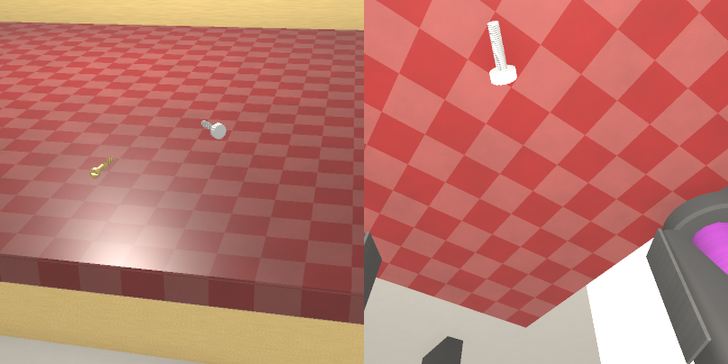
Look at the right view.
Is the bolt seen at column 502, row 69 at a distance of less than 13 centimetres from the tips of the gripper fingers? (Y/N)
Answer: N.
